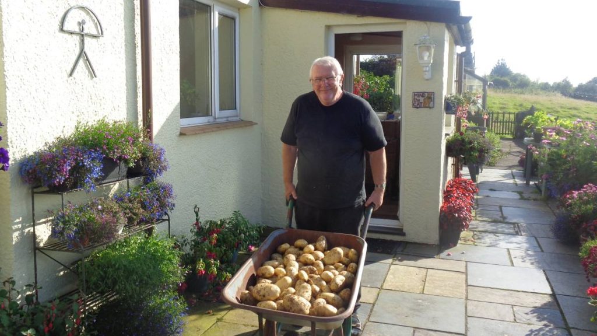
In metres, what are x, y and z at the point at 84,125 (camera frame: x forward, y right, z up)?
(3.67, -1.49, 0.30)

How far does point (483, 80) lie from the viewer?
49.1 ft

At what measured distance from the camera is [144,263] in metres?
3.54

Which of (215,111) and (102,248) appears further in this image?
(215,111)

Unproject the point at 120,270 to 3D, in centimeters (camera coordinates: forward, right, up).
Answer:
(343, -116, -67)

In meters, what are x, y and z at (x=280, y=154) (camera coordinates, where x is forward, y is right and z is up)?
(6.62, -0.23, 0.17)

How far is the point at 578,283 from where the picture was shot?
5.01m

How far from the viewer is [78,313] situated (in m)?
3.29

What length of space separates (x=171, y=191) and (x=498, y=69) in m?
71.1

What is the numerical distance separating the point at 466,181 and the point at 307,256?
517 centimetres

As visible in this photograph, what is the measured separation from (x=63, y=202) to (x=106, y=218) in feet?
0.91

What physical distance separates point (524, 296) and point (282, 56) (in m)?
3.78

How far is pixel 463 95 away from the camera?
7137 millimetres

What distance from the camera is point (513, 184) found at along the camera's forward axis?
10953 mm

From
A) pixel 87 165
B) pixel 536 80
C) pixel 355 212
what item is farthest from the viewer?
pixel 536 80

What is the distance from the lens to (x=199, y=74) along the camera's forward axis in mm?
5578

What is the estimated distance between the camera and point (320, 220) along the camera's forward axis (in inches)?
154

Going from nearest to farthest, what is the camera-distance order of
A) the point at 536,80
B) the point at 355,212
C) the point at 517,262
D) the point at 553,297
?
the point at 355,212 < the point at 553,297 < the point at 517,262 < the point at 536,80

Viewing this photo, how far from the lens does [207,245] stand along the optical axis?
15.1 ft

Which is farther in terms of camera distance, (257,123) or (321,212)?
(257,123)

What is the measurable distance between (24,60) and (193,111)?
237 cm

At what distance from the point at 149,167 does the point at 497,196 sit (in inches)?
287

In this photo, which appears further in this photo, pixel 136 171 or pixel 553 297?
pixel 553 297
